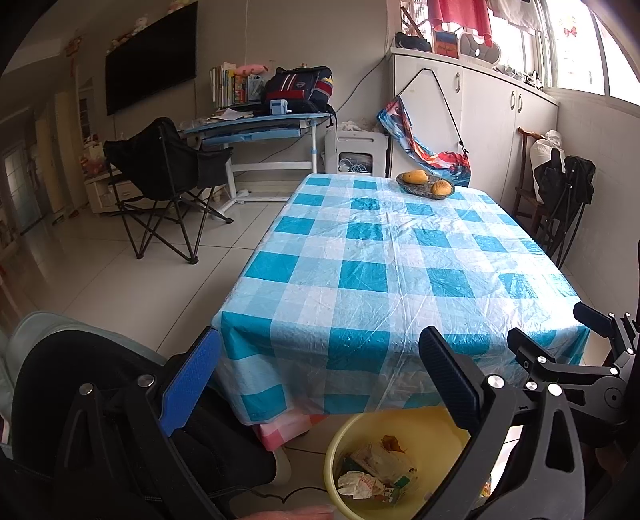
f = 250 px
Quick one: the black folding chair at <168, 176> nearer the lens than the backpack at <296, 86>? yes
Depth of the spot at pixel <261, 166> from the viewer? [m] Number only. 1.472
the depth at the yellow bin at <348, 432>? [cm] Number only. 29.9
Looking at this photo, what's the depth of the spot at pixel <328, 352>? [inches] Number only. 8.6
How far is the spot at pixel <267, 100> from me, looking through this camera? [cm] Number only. 100.8
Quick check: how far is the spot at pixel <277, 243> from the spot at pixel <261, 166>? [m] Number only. 1.304
